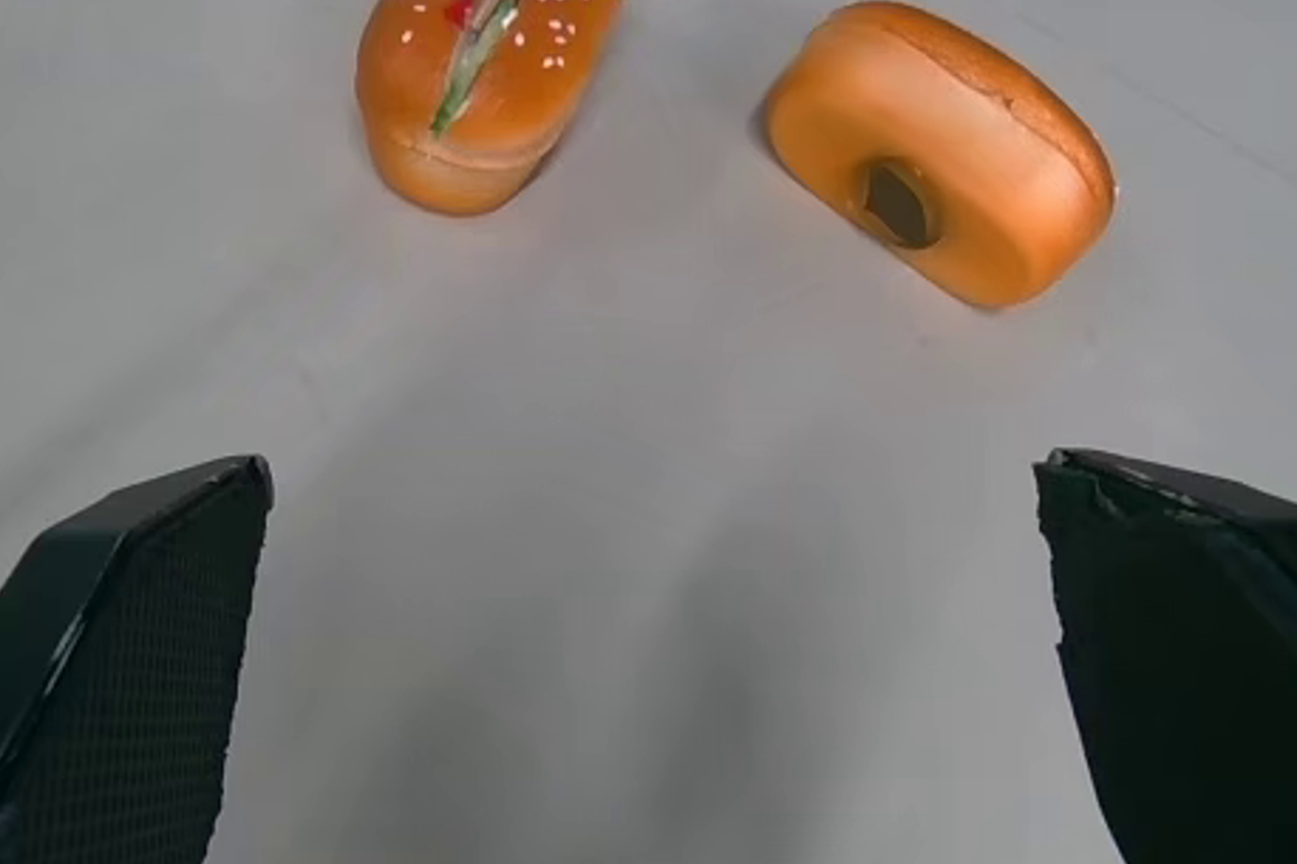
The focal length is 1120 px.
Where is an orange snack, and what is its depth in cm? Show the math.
Location: (899, 117)
Endpoints: (805, 48), (1082, 250)
Apparent size = √((1082 - 805)² + (250 - 48)²) = 343 px
True size ≈ 7.7 cm
Depth = focal length · true size / apparent size = 1120 · 7.7 / 343 = 25.1 cm
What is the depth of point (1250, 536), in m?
0.071
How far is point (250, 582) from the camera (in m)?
0.100
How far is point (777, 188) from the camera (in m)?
0.263
